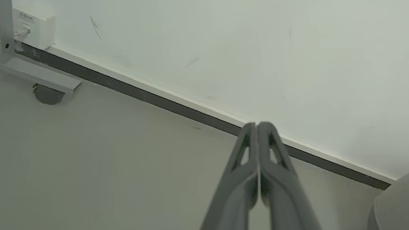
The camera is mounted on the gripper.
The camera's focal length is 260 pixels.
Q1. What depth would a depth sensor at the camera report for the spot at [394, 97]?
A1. 66.4 centimeters.

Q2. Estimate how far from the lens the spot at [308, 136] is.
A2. 80.4 centimeters.

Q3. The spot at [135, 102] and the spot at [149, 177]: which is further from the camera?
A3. The spot at [135, 102].

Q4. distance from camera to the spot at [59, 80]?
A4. 68.3 centimeters.

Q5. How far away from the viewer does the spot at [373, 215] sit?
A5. 63.1 centimeters.

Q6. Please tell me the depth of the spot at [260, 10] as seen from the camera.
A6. 61.3 centimeters.

